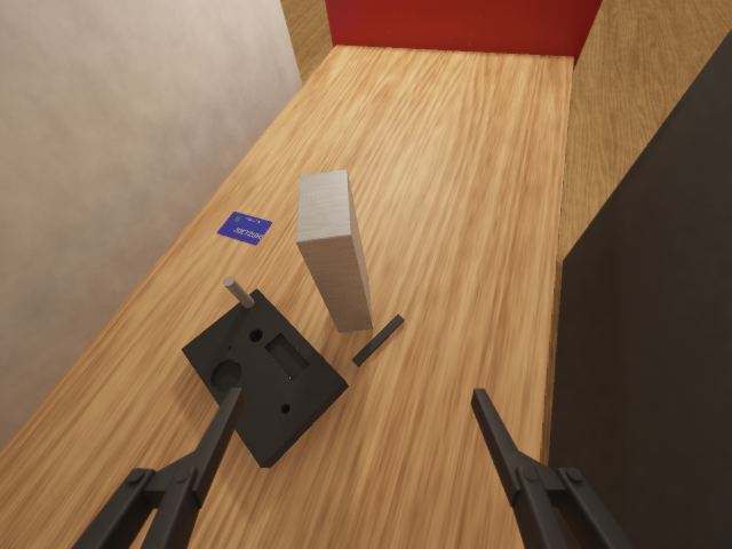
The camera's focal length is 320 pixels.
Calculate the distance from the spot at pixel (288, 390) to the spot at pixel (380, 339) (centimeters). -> 12.7 cm
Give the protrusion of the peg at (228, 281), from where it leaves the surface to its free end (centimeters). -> 6.0 cm
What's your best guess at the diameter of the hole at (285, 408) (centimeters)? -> 1.1 cm
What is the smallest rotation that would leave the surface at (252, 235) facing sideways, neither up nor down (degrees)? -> 90 deg
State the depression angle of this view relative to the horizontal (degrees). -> 57 deg
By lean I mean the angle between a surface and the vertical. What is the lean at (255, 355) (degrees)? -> 90 deg
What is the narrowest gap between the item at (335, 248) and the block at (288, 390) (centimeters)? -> 3.8 cm
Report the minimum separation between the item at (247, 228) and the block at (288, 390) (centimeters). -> 10.6 cm
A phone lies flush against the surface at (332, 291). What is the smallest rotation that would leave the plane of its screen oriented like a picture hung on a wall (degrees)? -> 0 deg
